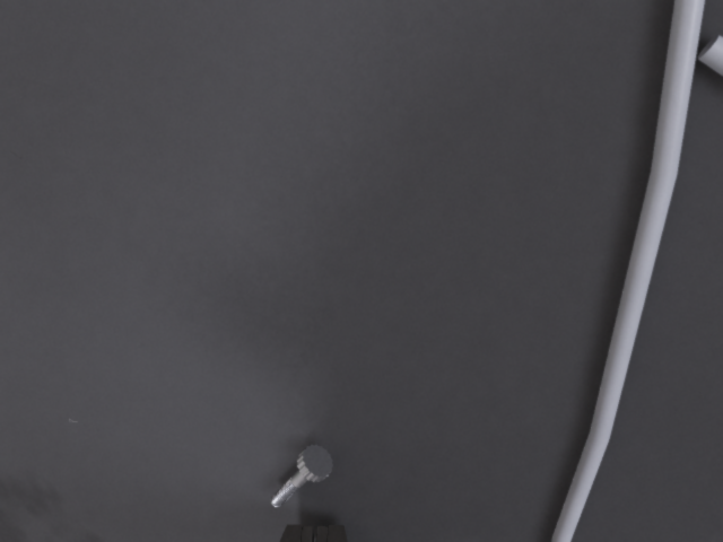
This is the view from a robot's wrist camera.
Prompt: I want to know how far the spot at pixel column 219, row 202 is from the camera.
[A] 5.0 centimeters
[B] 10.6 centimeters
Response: B

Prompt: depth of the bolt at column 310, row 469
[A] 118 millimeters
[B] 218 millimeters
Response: A

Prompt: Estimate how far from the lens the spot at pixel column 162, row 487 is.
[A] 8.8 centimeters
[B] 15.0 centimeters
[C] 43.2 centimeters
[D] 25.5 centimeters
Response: B

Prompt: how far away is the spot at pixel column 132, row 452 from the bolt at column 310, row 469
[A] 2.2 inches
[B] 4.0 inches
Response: A

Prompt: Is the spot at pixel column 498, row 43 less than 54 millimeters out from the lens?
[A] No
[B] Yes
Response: A

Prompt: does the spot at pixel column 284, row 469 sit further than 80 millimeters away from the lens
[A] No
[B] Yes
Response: B

